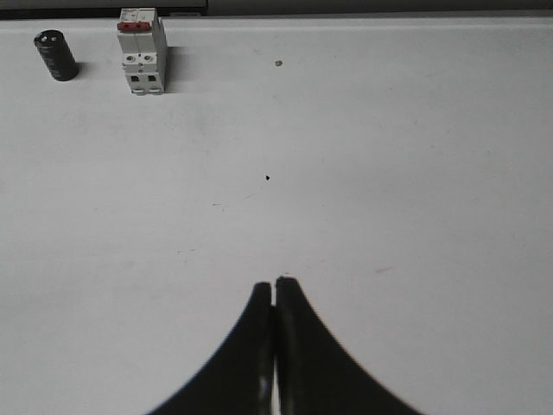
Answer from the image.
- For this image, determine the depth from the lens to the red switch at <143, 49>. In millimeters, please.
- 440 millimeters
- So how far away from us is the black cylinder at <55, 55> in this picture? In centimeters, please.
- 45.0 centimeters
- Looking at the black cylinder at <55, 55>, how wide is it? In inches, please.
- 1.2 inches
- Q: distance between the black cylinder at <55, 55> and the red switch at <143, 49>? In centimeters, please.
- 9.5 centimeters
